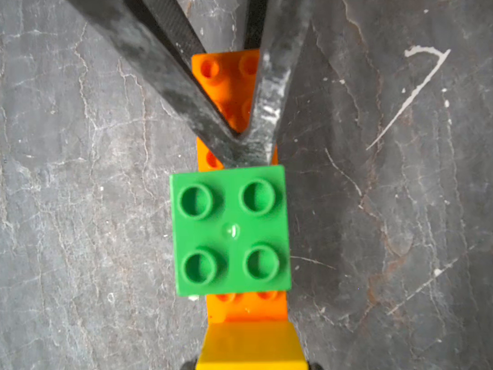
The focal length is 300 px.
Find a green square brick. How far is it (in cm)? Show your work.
Location: (232, 254)
Endpoints: (173, 234), (287, 227)
Size in pixels = √((287 − 173)² + (234 − 227)²) = 114 px
Real size ≈ 3.1 cm
Distance = focal length × real size ÷ size in pixels = 300 × 3.1 ÷ 114 = 8.2 cm
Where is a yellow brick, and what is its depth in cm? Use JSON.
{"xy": [250, 369], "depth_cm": 8.0}
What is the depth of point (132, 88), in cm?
18.0
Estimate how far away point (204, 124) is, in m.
0.093
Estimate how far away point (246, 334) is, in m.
0.095
